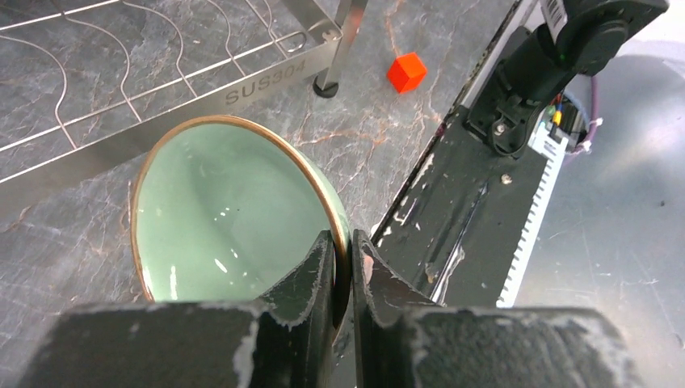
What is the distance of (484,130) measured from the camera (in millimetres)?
355

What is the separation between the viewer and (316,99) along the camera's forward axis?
32.1 centimetres

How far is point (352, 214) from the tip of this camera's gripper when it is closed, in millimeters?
139

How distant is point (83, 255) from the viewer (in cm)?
22.4

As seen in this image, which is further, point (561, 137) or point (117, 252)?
point (561, 137)

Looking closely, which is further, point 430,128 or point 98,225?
point 430,128

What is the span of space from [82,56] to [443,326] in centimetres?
34.7

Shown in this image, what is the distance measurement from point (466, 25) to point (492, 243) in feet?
0.904

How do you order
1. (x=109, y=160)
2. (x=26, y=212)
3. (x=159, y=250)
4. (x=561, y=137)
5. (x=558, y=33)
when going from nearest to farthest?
(x=159, y=250), (x=109, y=160), (x=26, y=212), (x=558, y=33), (x=561, y=137)

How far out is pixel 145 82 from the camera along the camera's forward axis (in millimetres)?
280

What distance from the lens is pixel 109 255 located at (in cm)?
22.8

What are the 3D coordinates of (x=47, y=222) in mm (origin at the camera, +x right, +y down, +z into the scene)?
(-196, 18, 225)

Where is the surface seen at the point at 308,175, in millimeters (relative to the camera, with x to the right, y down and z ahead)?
(-15, -8, 131)

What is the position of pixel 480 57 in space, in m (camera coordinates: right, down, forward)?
(0.156, -0.162, 0.409)

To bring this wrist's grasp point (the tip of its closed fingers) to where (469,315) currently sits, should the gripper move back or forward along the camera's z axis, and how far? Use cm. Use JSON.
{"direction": "back", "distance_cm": 11.6}

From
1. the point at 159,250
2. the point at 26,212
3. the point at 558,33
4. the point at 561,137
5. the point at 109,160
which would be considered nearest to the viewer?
the point at 159,250

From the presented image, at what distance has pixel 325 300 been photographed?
0.258 feet

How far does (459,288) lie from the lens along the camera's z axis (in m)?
0.286

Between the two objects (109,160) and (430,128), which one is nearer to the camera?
(109,160)

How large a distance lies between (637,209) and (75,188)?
1.746 feet

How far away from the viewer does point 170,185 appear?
0.174 metres

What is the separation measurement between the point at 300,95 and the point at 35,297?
0.237 m

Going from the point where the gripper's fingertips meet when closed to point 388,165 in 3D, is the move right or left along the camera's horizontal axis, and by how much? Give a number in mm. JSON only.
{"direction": "right", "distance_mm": 38}

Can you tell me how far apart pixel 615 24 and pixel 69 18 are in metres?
0.441

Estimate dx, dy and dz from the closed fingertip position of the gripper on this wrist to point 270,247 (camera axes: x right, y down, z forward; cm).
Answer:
(-3.9, 0.9, 3.6)

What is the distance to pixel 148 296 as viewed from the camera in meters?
0.176

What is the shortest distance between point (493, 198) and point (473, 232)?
45mm
